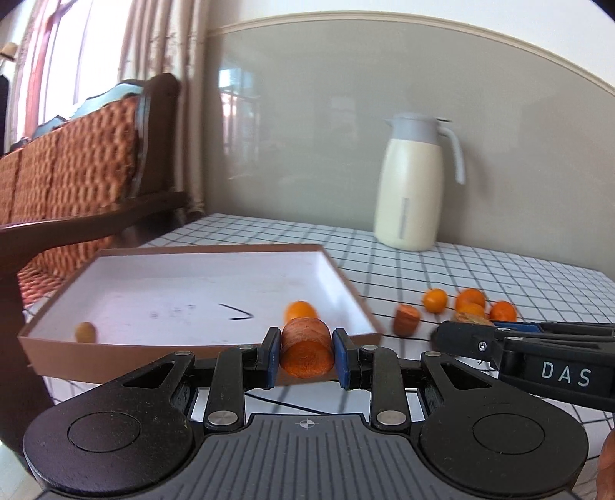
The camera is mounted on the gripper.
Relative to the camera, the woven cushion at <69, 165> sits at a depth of 0.624 meters.
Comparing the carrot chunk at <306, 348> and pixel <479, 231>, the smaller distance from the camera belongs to the carrot chunk at <306, 348>.
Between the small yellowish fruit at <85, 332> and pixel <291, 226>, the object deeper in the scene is pixel <291, 226>.
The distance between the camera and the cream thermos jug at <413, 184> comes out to 0.494 meters.
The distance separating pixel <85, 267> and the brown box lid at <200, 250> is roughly 0.167 meters.
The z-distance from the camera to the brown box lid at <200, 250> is 0.369 meters.
